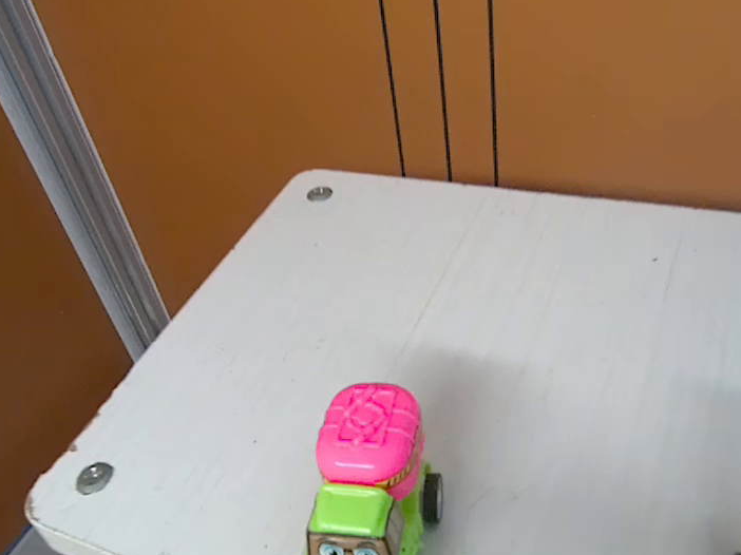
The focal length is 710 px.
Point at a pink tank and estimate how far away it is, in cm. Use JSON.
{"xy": [367, 446], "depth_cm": 17.4}
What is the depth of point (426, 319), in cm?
25.6
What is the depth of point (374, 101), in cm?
50.6
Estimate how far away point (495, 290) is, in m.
0.260
